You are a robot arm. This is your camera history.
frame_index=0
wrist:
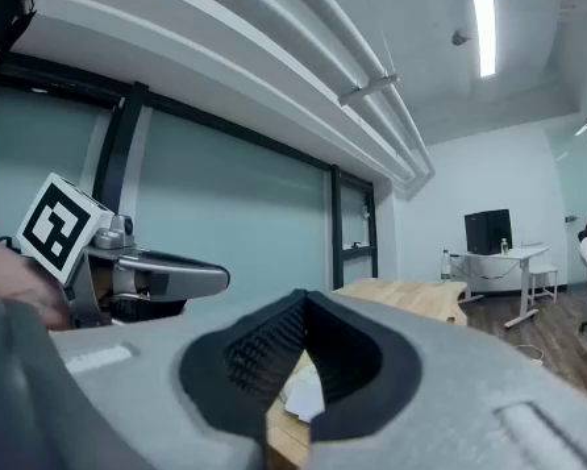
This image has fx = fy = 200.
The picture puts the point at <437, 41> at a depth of 1.39 meters.
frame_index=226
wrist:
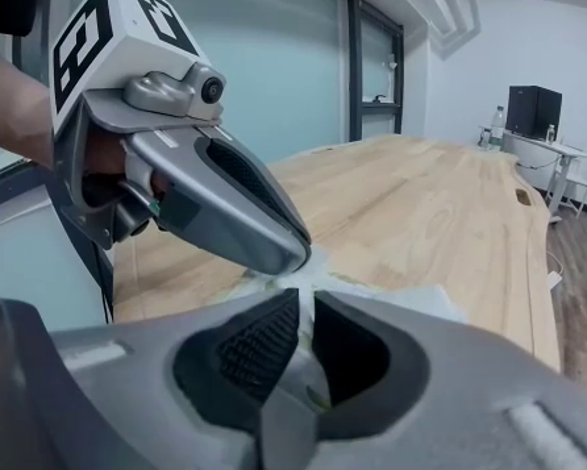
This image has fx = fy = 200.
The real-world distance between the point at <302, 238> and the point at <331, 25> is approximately 1.57 meters.
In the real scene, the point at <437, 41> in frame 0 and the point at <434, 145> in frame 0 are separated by 1.68 meters, point to point.
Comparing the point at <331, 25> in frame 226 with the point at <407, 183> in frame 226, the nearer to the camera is the point at <407, 183> in frame 226.
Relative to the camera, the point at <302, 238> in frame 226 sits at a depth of 0.11 meters.
